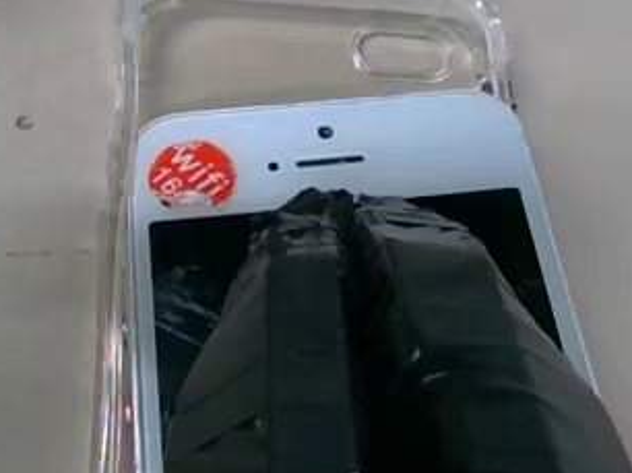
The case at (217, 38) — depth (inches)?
about 5.0 inches
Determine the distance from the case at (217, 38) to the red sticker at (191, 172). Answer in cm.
about 2.8 centimeters
